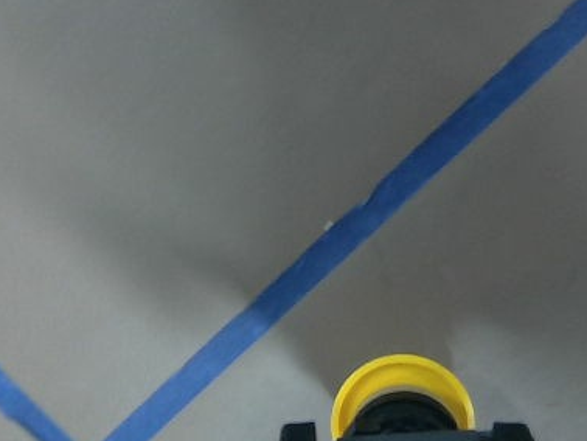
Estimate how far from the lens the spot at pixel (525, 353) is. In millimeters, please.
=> 210mm.
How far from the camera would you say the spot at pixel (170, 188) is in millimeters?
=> 212mm.
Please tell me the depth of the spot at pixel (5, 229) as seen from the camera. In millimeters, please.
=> 217mm.
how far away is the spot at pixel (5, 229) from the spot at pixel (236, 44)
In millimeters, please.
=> 86mm.
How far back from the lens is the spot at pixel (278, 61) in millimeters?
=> 204mm.
